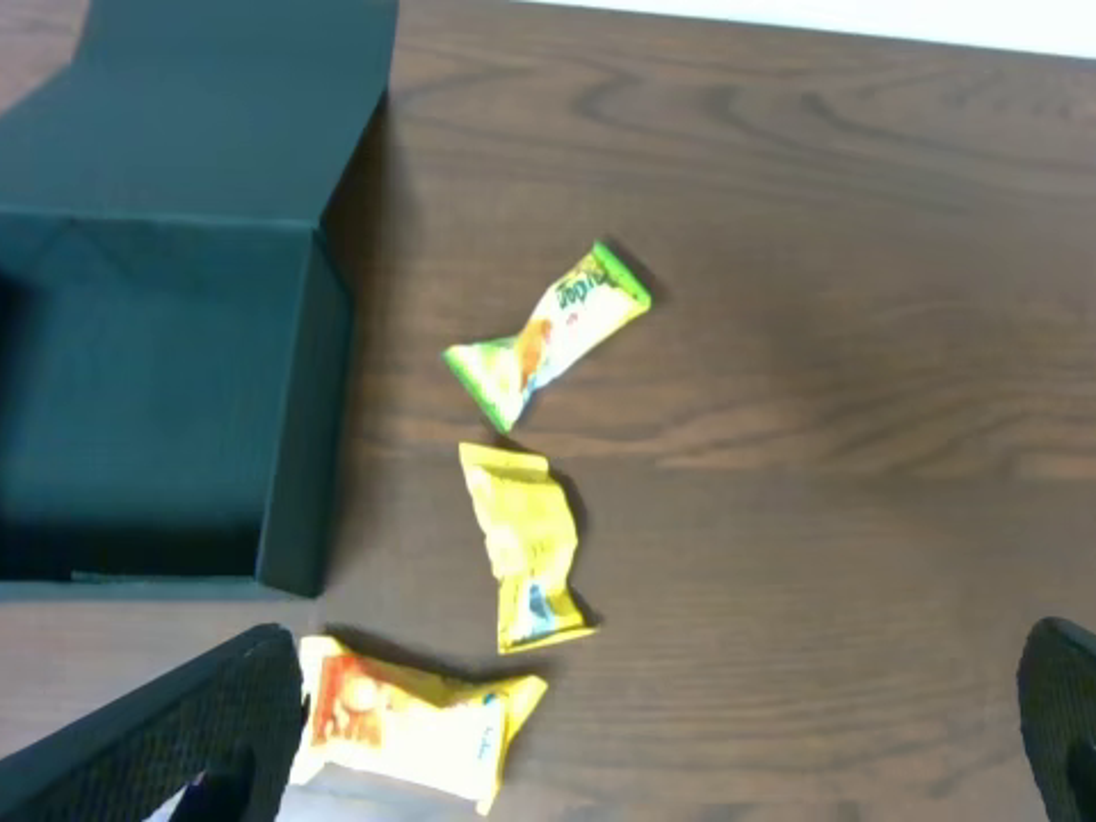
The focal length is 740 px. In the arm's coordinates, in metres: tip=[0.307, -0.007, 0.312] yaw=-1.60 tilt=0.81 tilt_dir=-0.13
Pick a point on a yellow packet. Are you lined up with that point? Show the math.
Yellow packet: at (521, 503)
Spot straight below the gripper: (583, 692)
Offset right in the image ≈ -0.038 m
Offset up in the image ≈ 0.093 m
Image right, in the arm's axes = (cos(yaw), sin(yaw)) = (cos(-1.60), sin(-1.60)) = (-0.029, -1.000)
Image up, in the arm's axes = (-sin(yaw), cos(yaw)) = (1.000, -0.029)
Move = offset right × image right + offset up × image up = -0.038 × (-0.029, -1.000) + 0.093 × (1.000, -0.029) = (0.094, 0.035) m
New position = tip + move = (0.307, -0.007) + (0.094, 0.035) = (0.401, 0.028) m
Length of the move = √(0.094² + 0.035²) = 0.100 m
Lined up (within 0.02 m)? 0.100 ≥ 0.02, so no
